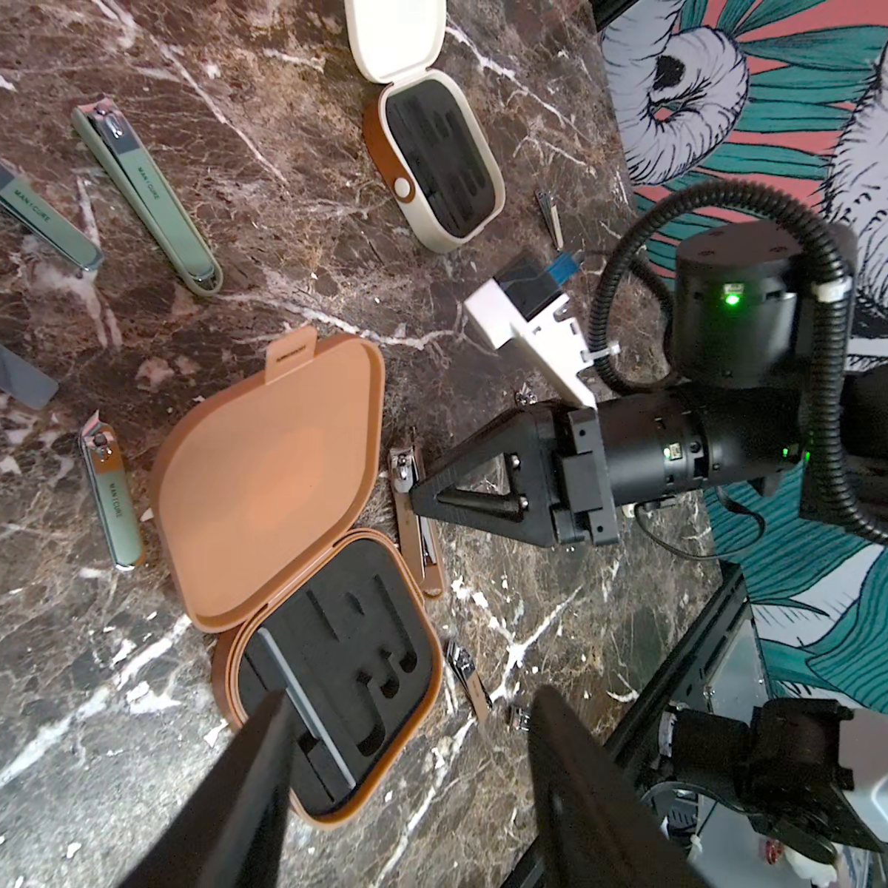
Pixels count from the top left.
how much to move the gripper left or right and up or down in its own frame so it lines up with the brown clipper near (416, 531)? 0.6 centimetres right, then 10.1 centimetres down
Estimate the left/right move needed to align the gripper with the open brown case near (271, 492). 5.5 centimetres left
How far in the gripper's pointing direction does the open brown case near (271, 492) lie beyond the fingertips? 10.7 centimetres
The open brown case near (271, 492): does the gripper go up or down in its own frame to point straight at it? down
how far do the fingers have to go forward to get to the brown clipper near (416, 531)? 18.4 centimetres
